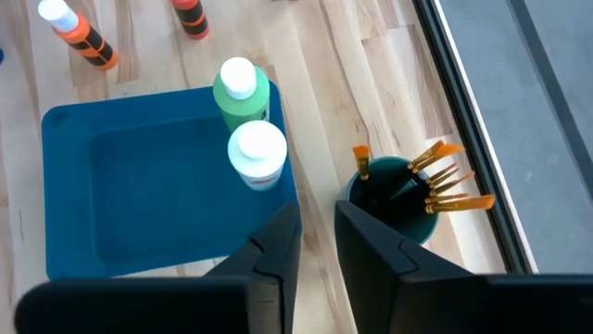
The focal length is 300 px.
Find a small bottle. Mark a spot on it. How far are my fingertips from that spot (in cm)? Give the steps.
Where the fingertips would meet: pixel (324, 216), depth ≈ 10.9 cm
Small bottle: pixel (258, 149), depth ≈ 22.7 cm
Ahead = object depth - fingertip depth = 22.7 - 10.9 = 11.8 cm
Right of the fingertips ≈ -3.8 cm
Down from the fingertips ≈ -2.9 cm
Distance = √(ahead² + right² + down²) = √(11.8² + (-3.8)² + (-2.9)²) = 12.7 cm
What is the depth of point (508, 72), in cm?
140.7
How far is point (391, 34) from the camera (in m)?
0.438
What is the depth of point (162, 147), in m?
0.385
